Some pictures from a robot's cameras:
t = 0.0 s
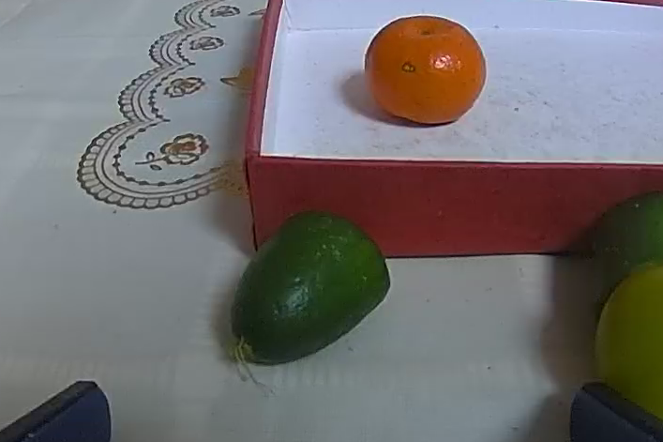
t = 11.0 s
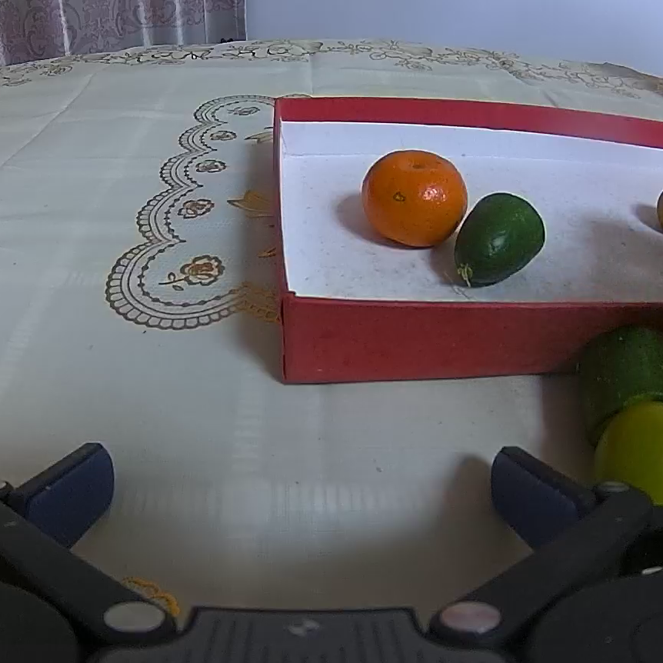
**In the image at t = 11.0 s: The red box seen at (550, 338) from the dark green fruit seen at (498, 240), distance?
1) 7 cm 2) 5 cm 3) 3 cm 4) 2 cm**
2) 5 cm

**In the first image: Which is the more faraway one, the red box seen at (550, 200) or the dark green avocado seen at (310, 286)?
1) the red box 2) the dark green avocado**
1) the red box

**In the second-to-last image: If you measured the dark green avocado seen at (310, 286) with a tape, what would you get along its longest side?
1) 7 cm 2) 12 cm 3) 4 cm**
3) 4 cm

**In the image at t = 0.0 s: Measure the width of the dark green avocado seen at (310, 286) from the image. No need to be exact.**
3 cm

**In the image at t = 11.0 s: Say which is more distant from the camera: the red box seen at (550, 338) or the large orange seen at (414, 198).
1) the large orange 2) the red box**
1) the large orange

